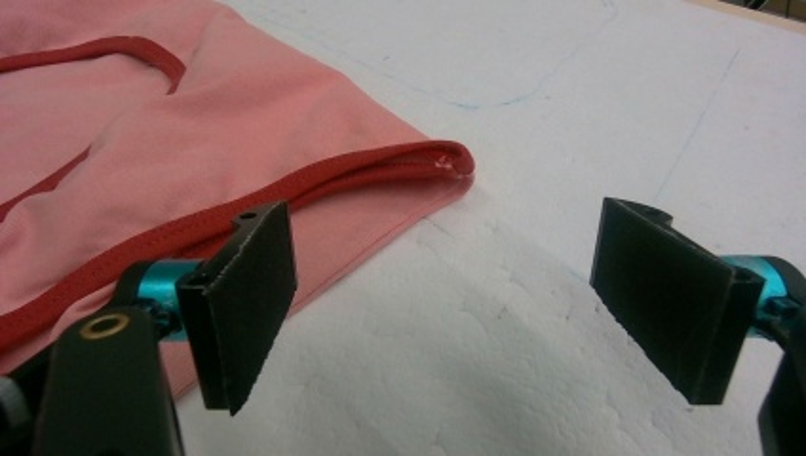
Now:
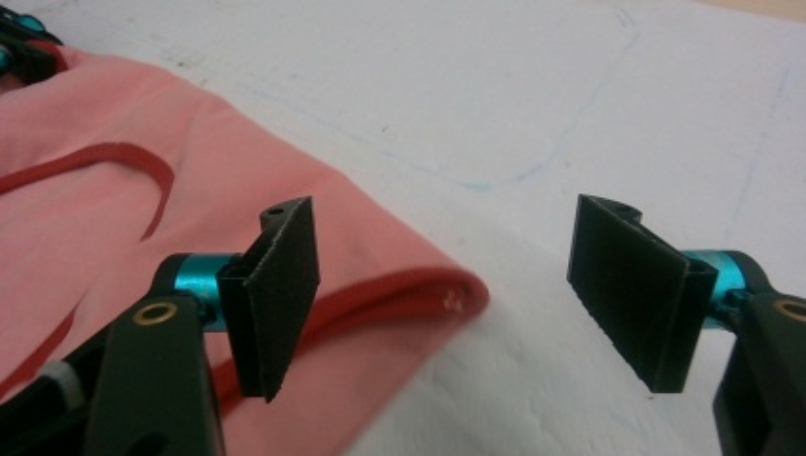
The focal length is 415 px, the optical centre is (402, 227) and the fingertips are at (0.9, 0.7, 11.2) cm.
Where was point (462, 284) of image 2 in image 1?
[454, 152]
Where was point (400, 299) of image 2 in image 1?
[394, 168]
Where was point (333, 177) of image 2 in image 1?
[338, 78]
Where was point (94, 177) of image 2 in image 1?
[104, 64]
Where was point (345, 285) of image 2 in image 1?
[345, 153]
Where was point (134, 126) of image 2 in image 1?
[148, 24]
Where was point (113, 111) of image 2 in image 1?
[128, 12]
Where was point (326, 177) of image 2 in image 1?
[331, 77]
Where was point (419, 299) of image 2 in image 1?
[411, 170]
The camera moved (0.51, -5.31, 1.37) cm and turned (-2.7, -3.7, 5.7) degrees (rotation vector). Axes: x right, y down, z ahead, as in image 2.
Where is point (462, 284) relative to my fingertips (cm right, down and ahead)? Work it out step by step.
In image 1: (454, 152)
Lens distortion: small
Without the rotation = (454, 152) rotated by (2.7, 3.7, -5.7) degrees = (473, 125)
Shift in y = 125 - 284 = -159 px
Pixels from centre = 125 - 227 = -102 px
Depth = (focal length · move down - pixels from centre · move ahead) / shift = (415 · (-5.31) - (-102) · 1.37) / (-159) = (-2203.65 - (-139.74)) / (-159) = -2063.91 / (-159) = 13.0 cm
Right of the camera = (x - centre x) · depth / focal length = (462 - 402) · 13.0 / 415 = 1.9 cm
Down from the camera = (y - centre y) · depth / focal length = (284 - 227) · 13.0 / 415 = 1.8 cm
Offset = (right, down, depth) - fingertips = (1.9, 1.8, 13.0) - (0.9, 0.7, 11.2) = (1.0, 1.1, 1.8) cm
Is that point where the fingertips would close? maybe
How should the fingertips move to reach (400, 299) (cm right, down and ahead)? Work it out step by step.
In image 1: (394, 168)
Lens distortion: small
Without the rotation = (394, 168) rotated by (2.7, 3.7, -5.7) degrees = (414, 148)
Shift in y = 148 - 299 = -151 px
Pixels from centre = 148 - 227 = -79 px
Depth = (focal length · move down - pixels from centre · move ahead) / shift = (415 · (-5.31) - (-79) · 1.37) / (-151) = (-2203.65 - (-108.23)) / (-151) = -2095.42 / (-151) = 13.9 cm
Right of the camera = (x - centre x) · depth / focal length = (400 - 402) · 13.9 / 415 = -0.1 cm
Down from the camera = (y - centre y) · depth / focal length = (299 - 227) · 13.9 / 415 = 2.4 cm
Offset = (right, down, depth) - fingertips = (-0.1, 2.4, 13.9) - (0.9, 0.7, 11.2) = (-1.0, 1.7, 2.7) cm
Is that point where the fingertips would close? no
